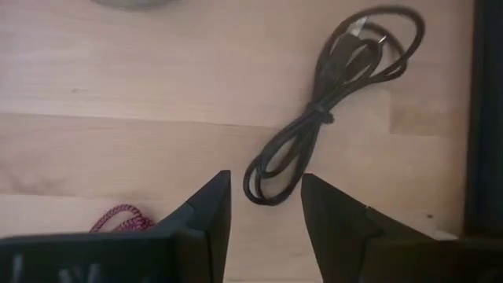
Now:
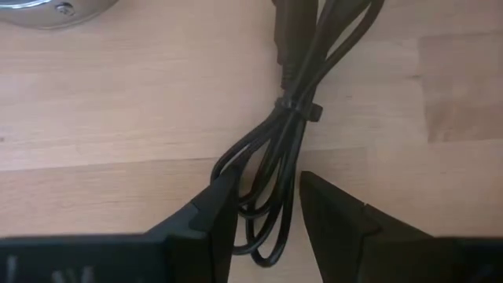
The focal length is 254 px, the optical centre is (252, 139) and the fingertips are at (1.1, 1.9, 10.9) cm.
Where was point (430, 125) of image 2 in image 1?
[391, 121]
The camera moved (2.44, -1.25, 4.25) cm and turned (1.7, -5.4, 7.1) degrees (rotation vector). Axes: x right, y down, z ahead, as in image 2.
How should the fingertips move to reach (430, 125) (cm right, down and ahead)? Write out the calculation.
In image 1: (391, 121)
Lens distortion: small
With the camera's turn undone = (391, 121) rotated by (-1.7, 5.4, -7.1) degrees = (420, 108)
Parallax in y = 108 - 125 = -17 px
Pixels from centre = 108 - 139 = -31 px
Depth = (focal length * move down - pixels from centre * move ahead) / parallax = (254 * (-1.25) - (-31) * 4.25) / (-17) = (-317.5 - (-131.75)) / (-17) = -185.75 / (-17) = 10.9 cm
Right of the camera ≈ 7.8 cm
Down from the camera ≈ -0.6 cm
Offset = (right, down, depth) - fingertips = (7.8, -0.6, 10.9) - (1.1, 1.9, 10.9) = (6.7, -2.5, 0.0) cm
Would the fingertips close on that exact spot? no
